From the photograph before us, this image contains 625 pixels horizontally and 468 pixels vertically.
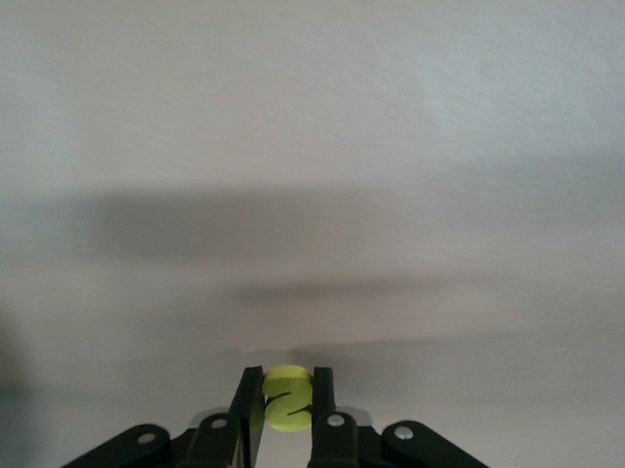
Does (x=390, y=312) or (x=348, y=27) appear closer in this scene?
(x=348, y=27)

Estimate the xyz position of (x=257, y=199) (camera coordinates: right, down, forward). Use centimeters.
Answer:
(-2.3, -1.4, 16.4)

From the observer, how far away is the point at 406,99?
0.510 feet

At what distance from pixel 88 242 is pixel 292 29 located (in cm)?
12.0

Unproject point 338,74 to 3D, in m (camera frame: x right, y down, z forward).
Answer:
(0.010, -0.061, 0.154)

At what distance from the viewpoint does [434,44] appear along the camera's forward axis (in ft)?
0.50

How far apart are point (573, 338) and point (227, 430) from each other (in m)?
0.15

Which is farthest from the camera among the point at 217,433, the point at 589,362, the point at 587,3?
the point at 589,362

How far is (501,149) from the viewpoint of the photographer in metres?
0.16

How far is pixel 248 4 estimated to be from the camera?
150 millimetres

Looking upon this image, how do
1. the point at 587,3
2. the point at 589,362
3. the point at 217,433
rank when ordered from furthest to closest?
the point at 589,362
the point at 587,3
the point at 217,433

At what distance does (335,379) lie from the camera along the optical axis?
180 millimetres

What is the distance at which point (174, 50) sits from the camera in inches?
6.04

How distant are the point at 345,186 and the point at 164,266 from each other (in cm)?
8.4

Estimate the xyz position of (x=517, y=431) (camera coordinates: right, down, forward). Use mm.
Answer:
(95, 92, 183)

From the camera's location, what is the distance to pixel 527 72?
15.2 cm

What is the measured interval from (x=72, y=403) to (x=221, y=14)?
0.18m

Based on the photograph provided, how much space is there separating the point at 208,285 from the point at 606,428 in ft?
0.63

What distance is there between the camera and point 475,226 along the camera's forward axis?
0.540 ft

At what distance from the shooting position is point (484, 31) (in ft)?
0.49

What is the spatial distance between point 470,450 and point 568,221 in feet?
0.37

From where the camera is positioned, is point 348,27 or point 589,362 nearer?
point 348,27

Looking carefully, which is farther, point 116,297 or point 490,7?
point 116,297
